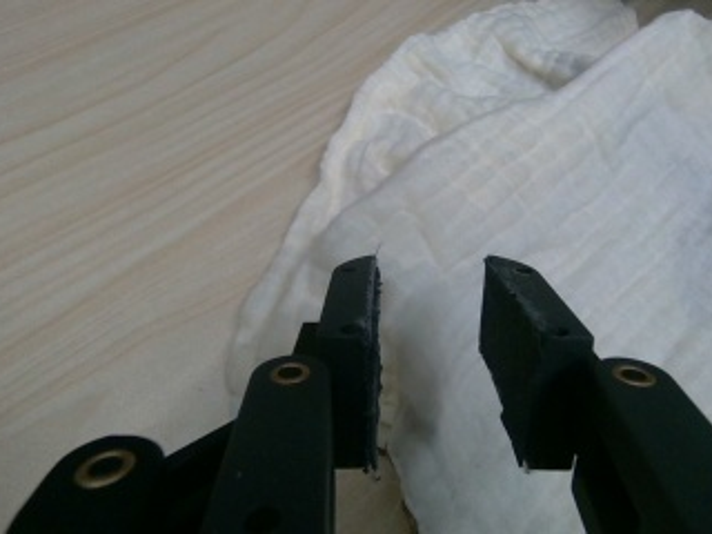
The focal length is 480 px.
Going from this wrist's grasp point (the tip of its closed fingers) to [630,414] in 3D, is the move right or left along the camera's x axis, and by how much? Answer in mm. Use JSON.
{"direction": "right", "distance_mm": 17}

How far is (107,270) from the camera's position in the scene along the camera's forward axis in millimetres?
166

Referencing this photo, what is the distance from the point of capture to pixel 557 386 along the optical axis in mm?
73

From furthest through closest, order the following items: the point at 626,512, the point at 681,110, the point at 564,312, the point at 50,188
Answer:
the point at 681,110, the point at 50,188, the point at 564,312, the point at 626,512

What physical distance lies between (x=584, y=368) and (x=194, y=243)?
13.7 centimetres

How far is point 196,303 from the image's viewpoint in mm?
161

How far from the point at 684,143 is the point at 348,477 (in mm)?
194

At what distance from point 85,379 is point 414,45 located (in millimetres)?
191

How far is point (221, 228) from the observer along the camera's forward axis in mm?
175

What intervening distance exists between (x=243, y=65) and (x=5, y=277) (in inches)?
4.88

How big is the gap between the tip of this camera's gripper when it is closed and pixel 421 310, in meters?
0.036

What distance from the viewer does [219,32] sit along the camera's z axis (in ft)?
0.745

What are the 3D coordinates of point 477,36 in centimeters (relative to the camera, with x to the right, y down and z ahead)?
(5.9, -11.2, 23.0)

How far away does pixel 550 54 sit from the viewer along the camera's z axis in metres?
0.226

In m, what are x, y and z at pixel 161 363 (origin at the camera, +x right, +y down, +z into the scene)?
(-0.059, 0.029, 0.151)

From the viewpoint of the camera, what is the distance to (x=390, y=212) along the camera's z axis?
170 mm

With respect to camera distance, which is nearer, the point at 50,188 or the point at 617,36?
the point at 50,188

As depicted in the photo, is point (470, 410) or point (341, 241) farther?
point (341, 241)

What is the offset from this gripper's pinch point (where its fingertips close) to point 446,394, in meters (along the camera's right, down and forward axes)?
(0.008, 0.029, 0.023)

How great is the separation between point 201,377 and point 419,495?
0.072m

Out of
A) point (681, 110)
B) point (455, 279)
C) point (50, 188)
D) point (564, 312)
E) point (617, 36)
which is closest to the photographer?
point (564, 312)

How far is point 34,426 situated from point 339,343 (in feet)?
0.380

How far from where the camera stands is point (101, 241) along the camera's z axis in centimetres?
17.1

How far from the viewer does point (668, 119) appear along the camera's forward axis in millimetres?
206

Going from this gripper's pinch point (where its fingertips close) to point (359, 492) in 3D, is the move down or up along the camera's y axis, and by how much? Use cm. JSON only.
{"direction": "down", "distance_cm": 5.5}

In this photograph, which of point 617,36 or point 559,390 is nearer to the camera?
point 559,390

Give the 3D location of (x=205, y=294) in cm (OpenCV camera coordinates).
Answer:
(-4.9, 0.9, 16.2)
